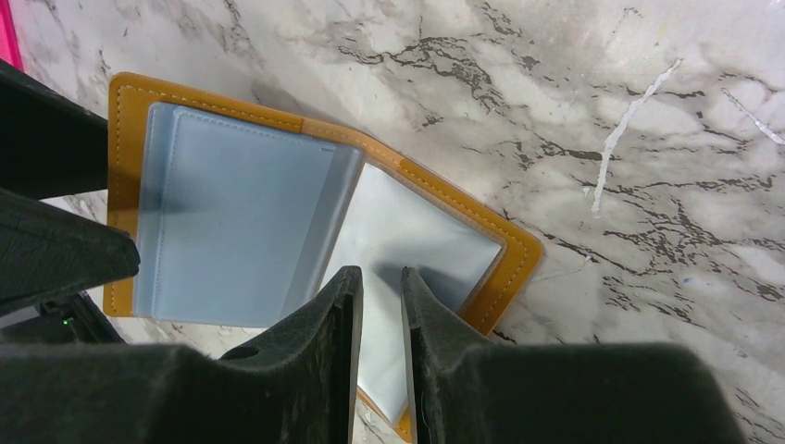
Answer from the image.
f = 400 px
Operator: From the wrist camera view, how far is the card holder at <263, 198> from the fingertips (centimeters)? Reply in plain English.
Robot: Something like 5.4 centimeters.
